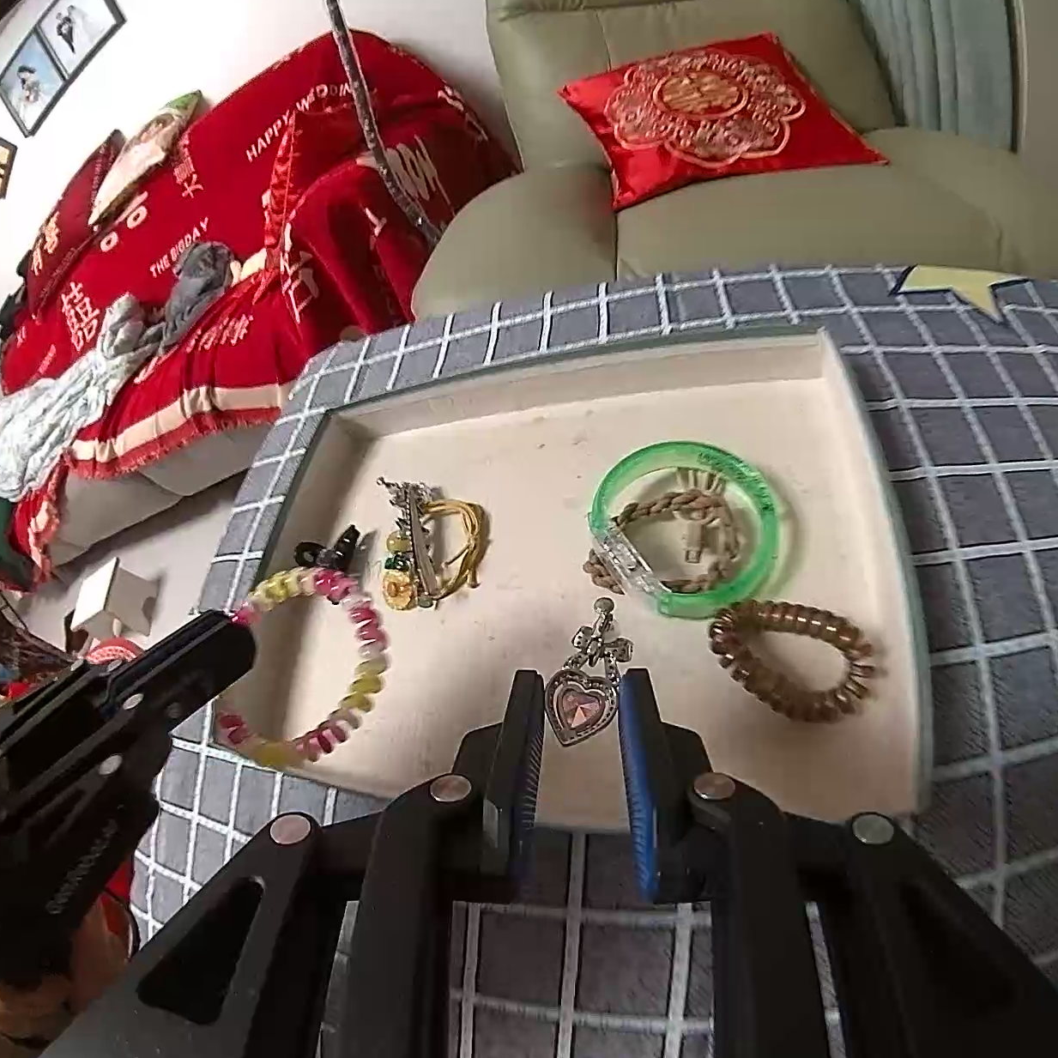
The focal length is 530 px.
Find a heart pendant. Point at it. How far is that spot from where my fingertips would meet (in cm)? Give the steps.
Where the fingertips would meet: pixel (581, 700), depth ≈ 12.9 cm
Heart pendant: pixel (579, 703), depth ≈ 13.1 cm
Forward = object depth - fingertip depth = 13.1 - 12.9 = 0.2 cm
Right of the fingertips ≈ 0.0 cm
Down from the fingertips ≈ 0.1 cm
Distance = sqrt(forward^2 + right^2 + down^2) = sqrt(0.2^2 + 0.0^2 + 0.1^2) = 0.2 cm
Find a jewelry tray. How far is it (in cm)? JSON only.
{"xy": [522, 443], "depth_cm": 27.0}
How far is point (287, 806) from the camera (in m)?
0.209
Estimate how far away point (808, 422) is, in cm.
22.9
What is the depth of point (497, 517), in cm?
25.0
